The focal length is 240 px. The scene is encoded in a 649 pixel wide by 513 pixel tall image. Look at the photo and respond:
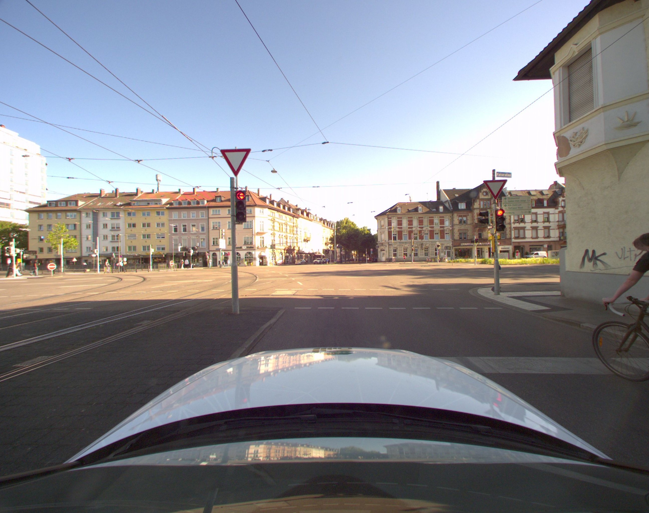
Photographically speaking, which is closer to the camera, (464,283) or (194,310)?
(194,310)

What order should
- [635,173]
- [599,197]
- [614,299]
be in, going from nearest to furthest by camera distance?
[614,299]
[635,173]
[599,197]

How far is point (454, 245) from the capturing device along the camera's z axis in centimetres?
5711

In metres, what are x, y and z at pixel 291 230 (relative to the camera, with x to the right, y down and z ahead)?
(-11.22, -7.25, 72.67)

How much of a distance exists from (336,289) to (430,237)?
2079 inches

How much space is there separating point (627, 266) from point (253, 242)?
59188 millimetres

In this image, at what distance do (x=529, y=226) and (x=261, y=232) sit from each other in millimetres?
63253

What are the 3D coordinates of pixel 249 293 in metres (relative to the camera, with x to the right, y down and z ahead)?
(-3.23, 1.53, 9.87)

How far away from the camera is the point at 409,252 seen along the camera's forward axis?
2260 inches

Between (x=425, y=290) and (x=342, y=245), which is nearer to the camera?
(x=425, y=290)

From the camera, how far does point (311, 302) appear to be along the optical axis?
307 inches

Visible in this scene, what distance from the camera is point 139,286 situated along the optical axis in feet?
44.5

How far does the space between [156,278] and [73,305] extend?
1267 centimetres

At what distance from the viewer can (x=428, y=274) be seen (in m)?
17.9

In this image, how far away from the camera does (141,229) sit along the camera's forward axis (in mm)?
58470

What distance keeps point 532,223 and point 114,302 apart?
73915mm

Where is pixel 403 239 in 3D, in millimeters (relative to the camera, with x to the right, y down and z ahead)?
(17614, -3530, 57369)

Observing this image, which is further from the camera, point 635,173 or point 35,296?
point 35,296

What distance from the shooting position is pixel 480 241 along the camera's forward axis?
55.7 m

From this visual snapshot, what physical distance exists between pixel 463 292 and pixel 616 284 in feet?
23.2

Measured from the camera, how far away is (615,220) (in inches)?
246

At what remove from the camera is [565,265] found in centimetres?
761

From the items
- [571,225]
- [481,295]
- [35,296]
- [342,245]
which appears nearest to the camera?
[571,225]
